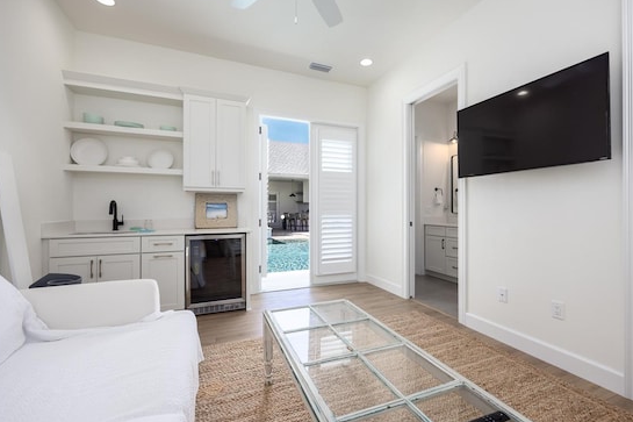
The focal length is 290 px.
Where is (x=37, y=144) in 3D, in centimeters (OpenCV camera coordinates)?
(-220, -53, 240)

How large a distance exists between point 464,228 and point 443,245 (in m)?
1.77

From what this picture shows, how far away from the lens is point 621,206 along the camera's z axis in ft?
5.25

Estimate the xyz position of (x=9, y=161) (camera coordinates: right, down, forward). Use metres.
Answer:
(-1.99, -0.33, 1.99)

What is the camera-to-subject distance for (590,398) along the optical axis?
61.5 inches

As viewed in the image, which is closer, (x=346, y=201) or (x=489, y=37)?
(x=489, y=37)

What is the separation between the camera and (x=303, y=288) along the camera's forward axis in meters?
3.97

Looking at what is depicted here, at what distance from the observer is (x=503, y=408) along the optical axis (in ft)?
3.05

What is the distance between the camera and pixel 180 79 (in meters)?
3.44

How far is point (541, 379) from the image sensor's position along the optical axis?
175cm

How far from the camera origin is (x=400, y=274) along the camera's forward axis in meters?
3.56

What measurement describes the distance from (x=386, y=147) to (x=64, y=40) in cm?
355

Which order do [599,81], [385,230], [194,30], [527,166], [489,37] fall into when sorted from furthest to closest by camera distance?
[385,230], [194,30], [489,37], [527,166], [599,81]

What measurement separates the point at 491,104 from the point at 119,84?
11.4 feet

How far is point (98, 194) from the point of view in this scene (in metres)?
3.19

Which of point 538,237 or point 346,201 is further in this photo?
point 346,201

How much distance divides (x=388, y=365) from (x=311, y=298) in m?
2.25

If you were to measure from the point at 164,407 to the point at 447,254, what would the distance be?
408cm

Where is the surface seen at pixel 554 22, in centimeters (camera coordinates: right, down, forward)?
(165, -130, 193)

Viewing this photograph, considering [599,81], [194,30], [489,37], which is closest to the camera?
[599,81]

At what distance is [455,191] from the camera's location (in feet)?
15.5

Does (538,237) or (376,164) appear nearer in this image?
(538,237)

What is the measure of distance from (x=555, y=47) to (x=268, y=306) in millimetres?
3358
